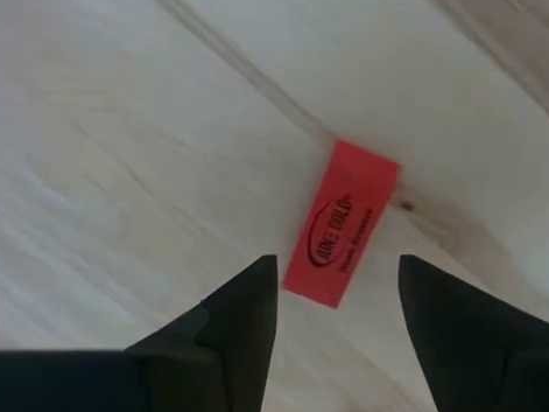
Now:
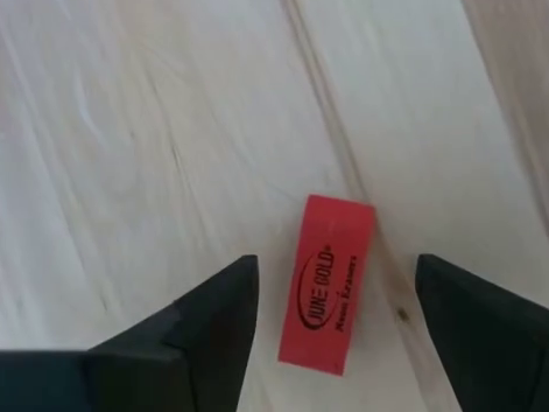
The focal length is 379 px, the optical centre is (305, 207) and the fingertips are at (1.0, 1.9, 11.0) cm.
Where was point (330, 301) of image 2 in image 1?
[339, 245]
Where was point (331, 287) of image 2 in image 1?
[343, 233]
